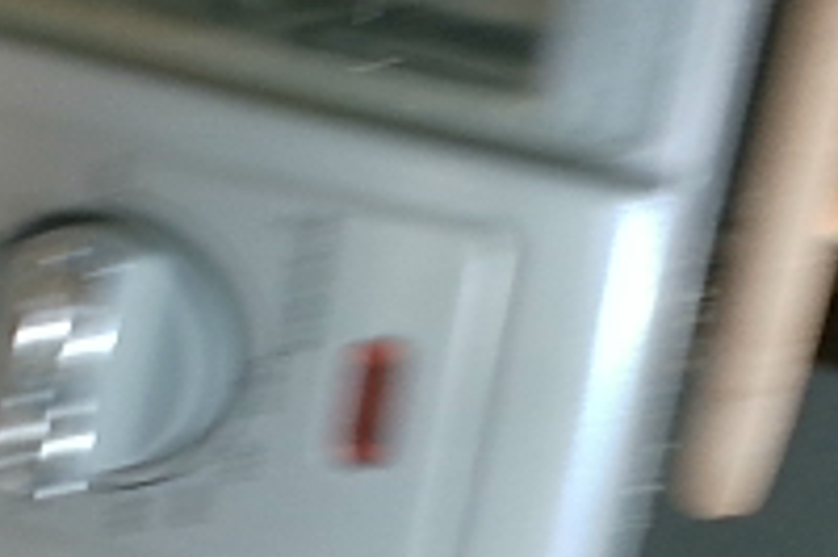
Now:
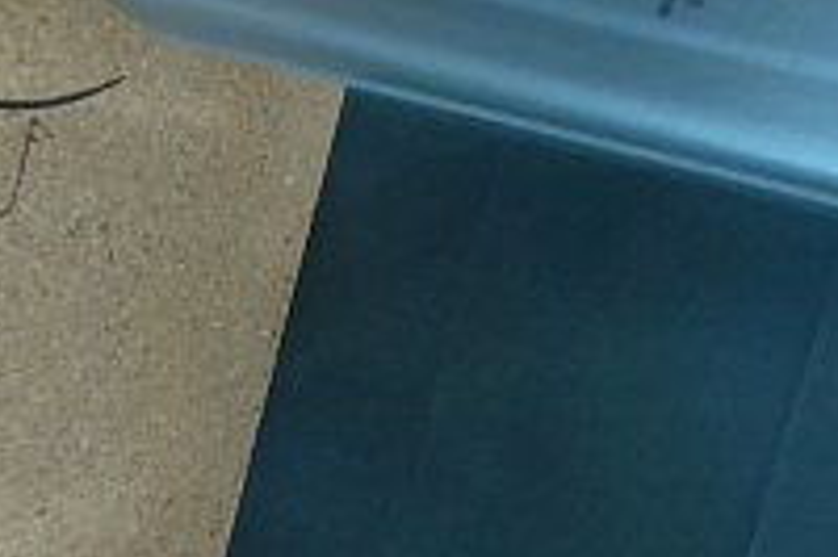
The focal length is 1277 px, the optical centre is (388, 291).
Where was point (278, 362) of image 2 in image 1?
hidden
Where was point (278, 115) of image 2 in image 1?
hidden
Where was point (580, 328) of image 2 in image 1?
hidden
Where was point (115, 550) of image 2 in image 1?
out of view
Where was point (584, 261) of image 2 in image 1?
hidden
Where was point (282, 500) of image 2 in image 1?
hidden
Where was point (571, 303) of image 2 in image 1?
hidden
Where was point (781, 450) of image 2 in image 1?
hidden
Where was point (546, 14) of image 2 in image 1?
out of view
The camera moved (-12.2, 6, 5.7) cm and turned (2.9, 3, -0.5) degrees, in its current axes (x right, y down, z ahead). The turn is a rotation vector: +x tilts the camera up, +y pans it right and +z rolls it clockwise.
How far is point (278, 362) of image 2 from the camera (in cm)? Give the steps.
Match in image 1: hidden, so can't triangulate
Depth by eye ≈ 51.8 cm
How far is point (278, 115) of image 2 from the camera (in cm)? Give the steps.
Match in image 1: hidden, so can't triangulate
Depth by eye ≈ 43.9 cm
